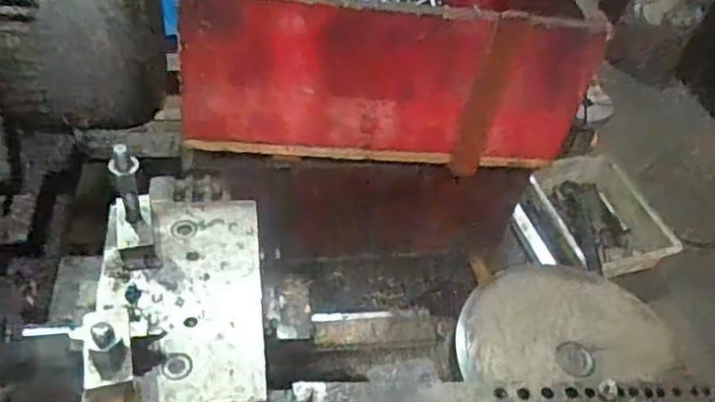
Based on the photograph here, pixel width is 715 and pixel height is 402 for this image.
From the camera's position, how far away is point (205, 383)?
16.85 inches

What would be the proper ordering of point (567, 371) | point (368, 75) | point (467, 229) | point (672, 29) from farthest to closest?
1. point (672, 29)
2. point (467, 229)
3. point (368, 75)
4. point (567, 371)

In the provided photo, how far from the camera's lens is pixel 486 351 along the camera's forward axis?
52.9cm

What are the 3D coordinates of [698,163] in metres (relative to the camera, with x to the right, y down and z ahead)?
(1.091, -0.121, 2.148)

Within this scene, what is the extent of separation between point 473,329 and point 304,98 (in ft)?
0.790

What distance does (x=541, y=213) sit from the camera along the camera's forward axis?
32.95 inches

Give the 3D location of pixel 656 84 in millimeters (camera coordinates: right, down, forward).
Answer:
(1062, -414, 2392)

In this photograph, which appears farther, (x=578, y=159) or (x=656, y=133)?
(x=656, y=133)

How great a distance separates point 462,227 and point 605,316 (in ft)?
0.749

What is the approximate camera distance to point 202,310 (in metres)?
0.467

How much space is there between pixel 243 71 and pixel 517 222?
1.444 ft

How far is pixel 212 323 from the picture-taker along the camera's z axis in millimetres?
460

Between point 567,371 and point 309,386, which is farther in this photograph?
point 567,371

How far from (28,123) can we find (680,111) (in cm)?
216.0

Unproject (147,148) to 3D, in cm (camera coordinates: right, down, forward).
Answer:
(-27.9, -7.0, 88.6)

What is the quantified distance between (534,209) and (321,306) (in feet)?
0.992

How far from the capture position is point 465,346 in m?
0.529

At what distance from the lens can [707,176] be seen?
2104mm

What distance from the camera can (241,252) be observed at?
507 millimetres

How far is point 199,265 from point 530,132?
33.4 cm

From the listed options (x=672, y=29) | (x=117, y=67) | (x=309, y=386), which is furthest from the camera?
(x=672, y=29)

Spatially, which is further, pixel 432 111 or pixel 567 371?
pixel 432 111

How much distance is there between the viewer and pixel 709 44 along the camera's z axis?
2136 mm
